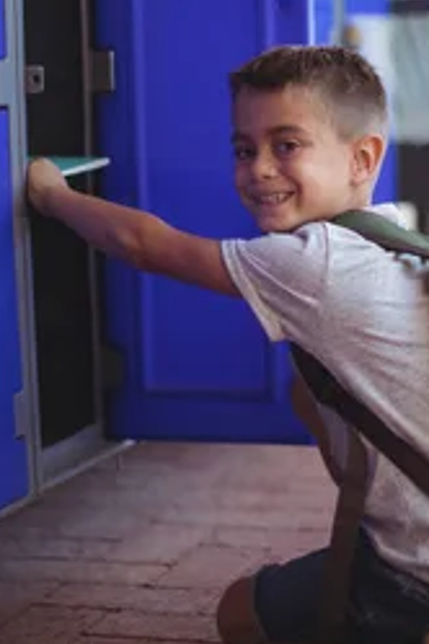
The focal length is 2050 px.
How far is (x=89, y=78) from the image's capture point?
401 cm

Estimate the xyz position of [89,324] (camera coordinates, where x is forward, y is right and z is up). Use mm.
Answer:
(4128, -250, -5)

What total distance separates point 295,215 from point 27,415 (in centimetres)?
89

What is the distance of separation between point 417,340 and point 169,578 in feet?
2.89

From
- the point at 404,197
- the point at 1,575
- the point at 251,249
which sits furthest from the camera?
the point at 404,197

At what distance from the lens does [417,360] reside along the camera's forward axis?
2.85m

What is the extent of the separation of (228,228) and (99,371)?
399 millimetres

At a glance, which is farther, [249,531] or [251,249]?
[249,531]

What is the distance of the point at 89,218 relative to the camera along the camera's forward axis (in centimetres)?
314

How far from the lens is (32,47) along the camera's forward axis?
13.5ft

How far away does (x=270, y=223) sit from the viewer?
292 centimetres

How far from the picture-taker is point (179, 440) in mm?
4200

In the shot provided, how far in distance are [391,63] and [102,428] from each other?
234 cm

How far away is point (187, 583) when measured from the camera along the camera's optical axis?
3.50 meters

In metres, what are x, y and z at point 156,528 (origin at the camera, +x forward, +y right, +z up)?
(3.86, -0.11, -0.38)

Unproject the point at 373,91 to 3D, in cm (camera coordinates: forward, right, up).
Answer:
(295, 23, 33)

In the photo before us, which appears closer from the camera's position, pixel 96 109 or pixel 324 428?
pixel 324 428

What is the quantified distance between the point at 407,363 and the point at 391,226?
0.20 meters

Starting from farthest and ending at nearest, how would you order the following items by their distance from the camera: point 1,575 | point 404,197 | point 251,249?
point 404,197 → point 1,575 → point 251,249

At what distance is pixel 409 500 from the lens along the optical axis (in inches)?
113

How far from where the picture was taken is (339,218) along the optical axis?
2892 millimetres

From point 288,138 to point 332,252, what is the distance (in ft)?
0.63

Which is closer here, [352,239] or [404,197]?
[352,239]
